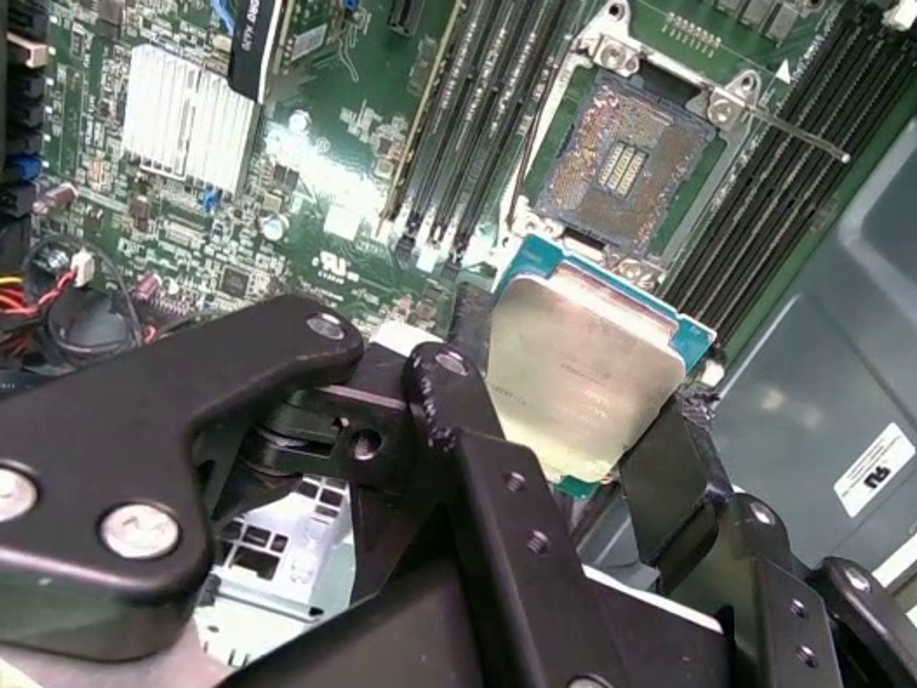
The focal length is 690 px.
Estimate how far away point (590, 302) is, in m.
0.141
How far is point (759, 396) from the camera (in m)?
0.296
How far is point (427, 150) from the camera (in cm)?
26.6
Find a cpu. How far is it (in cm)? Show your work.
Position in the image: (582, 382)
Endpoints: (490, 322), (655, 418)
Span in pixels = √((655 − 490)² + (418 − 322)²) = 191 px
Actual span ≈ 4.3 cm
Distance from the camera = focal length × actual span ÷ span in pixels = 690 × 4.3 ÷ 191 = 15.5 cm
